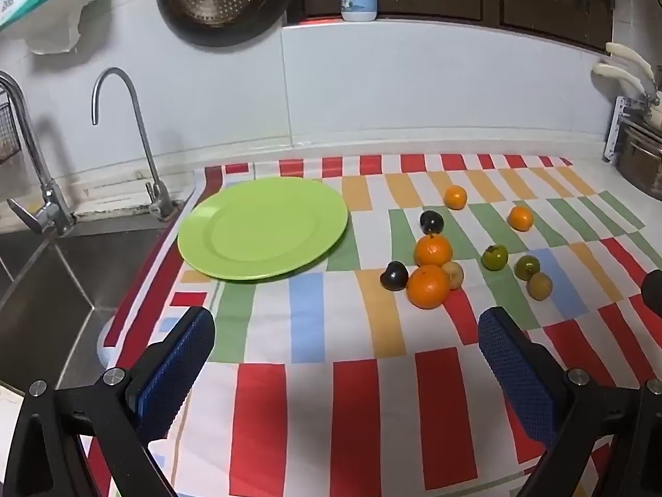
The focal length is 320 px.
Does the large orange at pixel (429, 286) measure wider than 8.6 centimetres? Yes or no?
No
Horizontally, relative to the lime-green plate at pixel (255, 229), is the dark fruit at pixel (394, 278) left or right in the picture?
Right
To place the large orange at pixel (429, 286) at the lime-green plate at pixel (255, 229), which direction across the image would it travel, left or right?
Left
Relative to the lime-green plate at pixel (255, 229), which way is the green tomato at pixel (495, 258) in the photo: right or left?
Right
Depth from the camera, the large orange at pixel (429, 286) as reference: is the lime-green plate at pixel (255, 229) closer or farther?
Farther
